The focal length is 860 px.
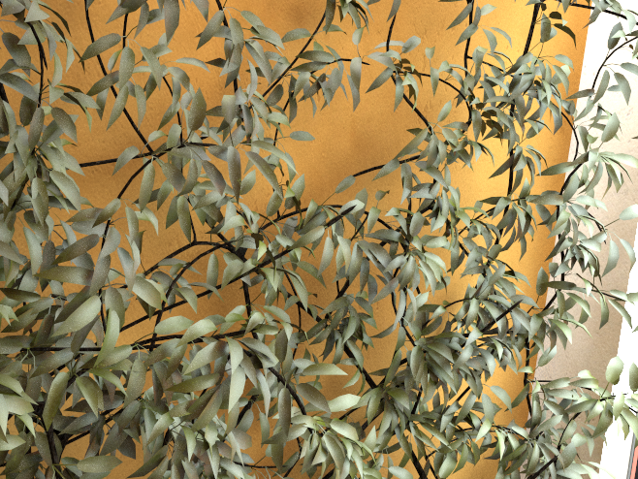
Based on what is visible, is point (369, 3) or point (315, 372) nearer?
point (315, 372)

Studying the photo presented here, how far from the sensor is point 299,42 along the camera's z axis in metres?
1.89

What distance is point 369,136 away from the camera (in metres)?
2.01

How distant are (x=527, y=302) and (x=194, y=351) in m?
0.91

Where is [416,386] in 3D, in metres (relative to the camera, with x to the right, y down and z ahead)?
(0.21, 0.32, 1.86)

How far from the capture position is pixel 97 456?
1.22 meters

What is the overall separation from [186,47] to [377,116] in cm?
50

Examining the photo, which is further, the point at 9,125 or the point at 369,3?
the point at 369,3

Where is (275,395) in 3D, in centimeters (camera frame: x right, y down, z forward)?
(-9, 31, 173)

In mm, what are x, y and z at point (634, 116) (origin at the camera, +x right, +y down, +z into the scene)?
(815, -316, 2257)

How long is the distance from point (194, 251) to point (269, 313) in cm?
21

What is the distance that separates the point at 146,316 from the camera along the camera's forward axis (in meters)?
1.48

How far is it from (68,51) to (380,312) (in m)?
1.10

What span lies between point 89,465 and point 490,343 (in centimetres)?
94

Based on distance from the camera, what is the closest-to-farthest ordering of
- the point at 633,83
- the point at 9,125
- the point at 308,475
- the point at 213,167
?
the point at 213,167 < the point at 9,125 < the point at 308,475 < the point at 633,83

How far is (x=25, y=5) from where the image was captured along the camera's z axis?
3.83 feet

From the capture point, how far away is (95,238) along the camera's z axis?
3.97ft

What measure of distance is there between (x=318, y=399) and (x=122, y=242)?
0.58 meters

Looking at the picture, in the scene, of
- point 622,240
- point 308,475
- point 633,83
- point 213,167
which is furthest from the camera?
point 633,83

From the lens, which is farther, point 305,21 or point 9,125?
point 305,21

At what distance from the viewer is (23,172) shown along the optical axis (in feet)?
4.35

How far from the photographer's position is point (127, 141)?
1.68 m

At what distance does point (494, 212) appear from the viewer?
1.95 metres
